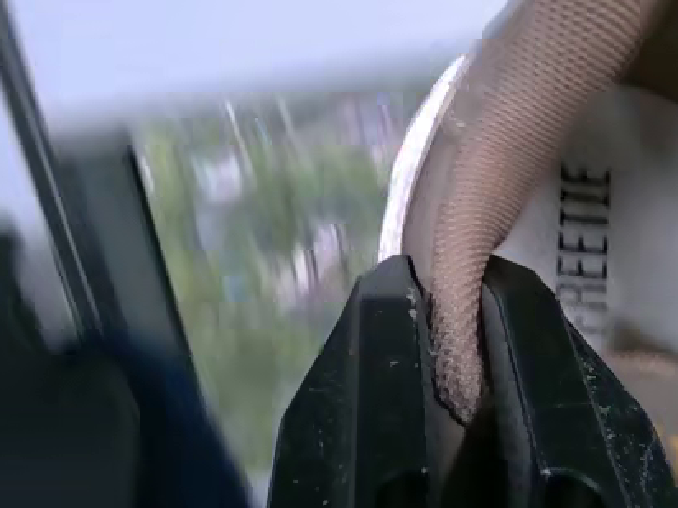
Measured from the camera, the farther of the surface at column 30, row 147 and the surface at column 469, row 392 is the surface at column 30, row 147.
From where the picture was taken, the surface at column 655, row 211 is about 114mm away.
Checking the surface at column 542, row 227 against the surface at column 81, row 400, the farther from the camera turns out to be the surface at column 81, row 400.
